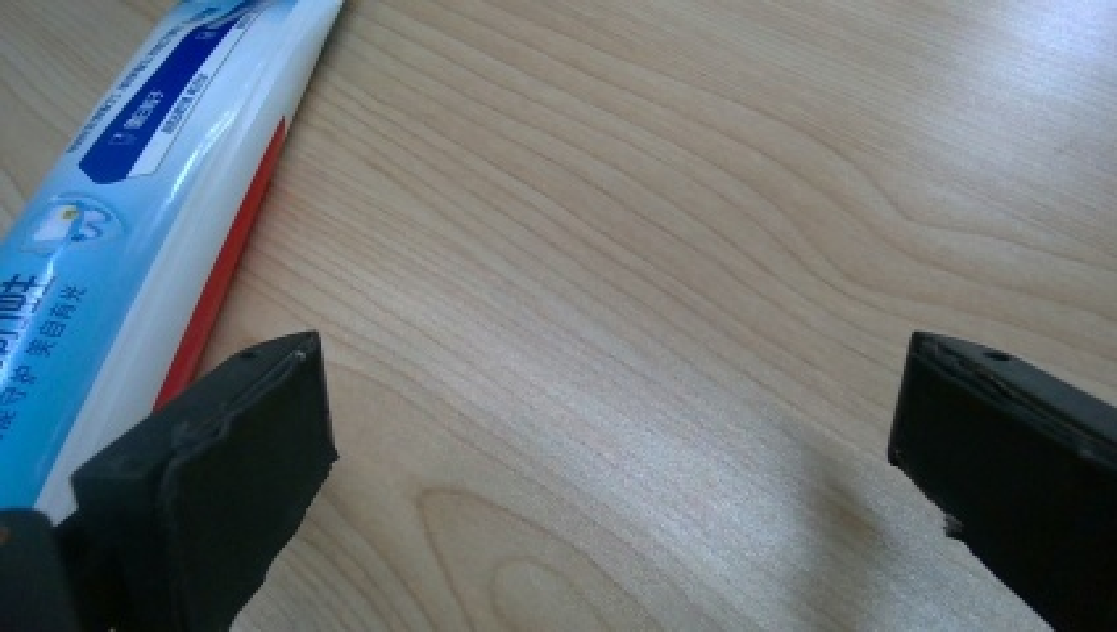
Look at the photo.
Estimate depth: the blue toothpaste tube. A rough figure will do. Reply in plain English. It's 11 centimeters away.
